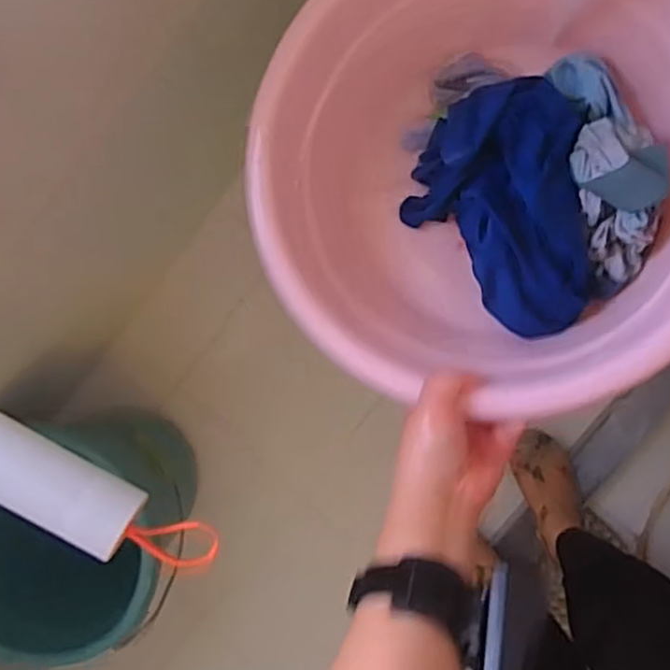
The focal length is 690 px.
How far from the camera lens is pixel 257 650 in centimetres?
124.3

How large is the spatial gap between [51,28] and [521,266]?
1.759ft

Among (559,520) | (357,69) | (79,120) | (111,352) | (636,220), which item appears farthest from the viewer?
(111,352)

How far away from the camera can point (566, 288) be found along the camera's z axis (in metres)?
0.498

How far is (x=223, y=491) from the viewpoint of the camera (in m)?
1.293

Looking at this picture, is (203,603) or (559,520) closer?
(559,520)

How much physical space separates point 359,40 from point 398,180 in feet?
0.388

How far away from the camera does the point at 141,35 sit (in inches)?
30.54

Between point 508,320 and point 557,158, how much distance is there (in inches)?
4.91

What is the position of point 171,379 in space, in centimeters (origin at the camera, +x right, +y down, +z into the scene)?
(-28.6, 7.7, 124.6)

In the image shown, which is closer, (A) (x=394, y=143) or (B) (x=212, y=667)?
(A) (x=394, y=143)

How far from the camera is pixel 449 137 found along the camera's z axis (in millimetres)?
532

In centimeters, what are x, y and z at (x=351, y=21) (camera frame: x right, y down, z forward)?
(1.3, -23.5, 50.7)

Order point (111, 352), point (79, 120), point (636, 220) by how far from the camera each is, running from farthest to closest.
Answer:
point (111, 352) > point (79, 120) > point (636, 220)

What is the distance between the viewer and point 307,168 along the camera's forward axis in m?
0.530

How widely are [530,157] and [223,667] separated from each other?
3.550ft

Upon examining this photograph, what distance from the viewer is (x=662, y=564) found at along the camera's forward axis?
44.95 inches

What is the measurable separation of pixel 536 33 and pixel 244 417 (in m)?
0.893

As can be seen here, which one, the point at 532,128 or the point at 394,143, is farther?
the point at 394,143

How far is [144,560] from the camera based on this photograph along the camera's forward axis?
3.246ft

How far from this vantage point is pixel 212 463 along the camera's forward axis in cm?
129.1

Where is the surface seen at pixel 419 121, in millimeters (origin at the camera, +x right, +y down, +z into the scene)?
(71, -180, 569)

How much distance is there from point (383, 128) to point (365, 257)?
108 mm
